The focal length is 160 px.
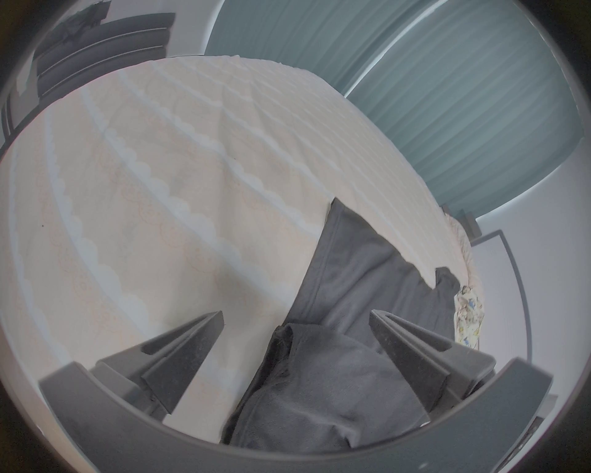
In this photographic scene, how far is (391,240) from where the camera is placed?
10.68 inches

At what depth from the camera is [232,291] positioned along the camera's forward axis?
0.113 m

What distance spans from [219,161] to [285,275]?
13.4 centimetres

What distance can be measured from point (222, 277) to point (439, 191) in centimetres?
189.6

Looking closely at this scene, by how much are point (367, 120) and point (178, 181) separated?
3.393 feet

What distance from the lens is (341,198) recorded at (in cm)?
23.4

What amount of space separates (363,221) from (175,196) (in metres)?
0.221

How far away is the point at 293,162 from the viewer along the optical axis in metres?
0.210

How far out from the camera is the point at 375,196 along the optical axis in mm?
308

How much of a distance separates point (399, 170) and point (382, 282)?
604 mm

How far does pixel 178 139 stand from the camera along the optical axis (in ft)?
0.440

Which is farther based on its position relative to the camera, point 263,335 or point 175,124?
point 175,124

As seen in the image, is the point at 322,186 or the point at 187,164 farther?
the point at 322,186

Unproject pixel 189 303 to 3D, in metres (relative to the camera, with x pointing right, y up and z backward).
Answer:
(-0.073, -0.046, -0.094)

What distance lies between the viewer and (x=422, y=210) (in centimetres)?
53.4

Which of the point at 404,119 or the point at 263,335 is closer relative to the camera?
the point at 263,335

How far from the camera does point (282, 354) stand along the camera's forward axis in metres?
0.106

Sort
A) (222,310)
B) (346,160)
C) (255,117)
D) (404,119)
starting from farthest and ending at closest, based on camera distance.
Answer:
(404,119)
(346,160)
(255,117)
(222,310)

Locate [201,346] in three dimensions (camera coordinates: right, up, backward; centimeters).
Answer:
(-4.9, -5.7, -6.6)

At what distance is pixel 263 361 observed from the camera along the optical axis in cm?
10.0

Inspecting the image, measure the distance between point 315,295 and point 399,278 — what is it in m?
0.173

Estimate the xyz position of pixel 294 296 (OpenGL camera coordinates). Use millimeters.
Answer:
(-1, -52, -136)

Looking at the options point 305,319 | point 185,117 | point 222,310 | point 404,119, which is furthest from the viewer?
point 404,119
